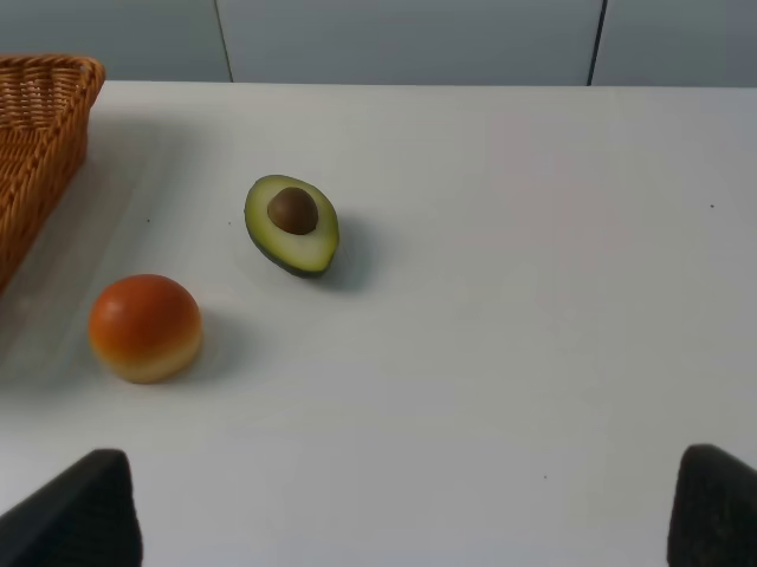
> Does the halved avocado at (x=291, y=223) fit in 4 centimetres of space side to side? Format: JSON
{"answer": false}
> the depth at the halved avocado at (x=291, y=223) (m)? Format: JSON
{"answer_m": 0.444}
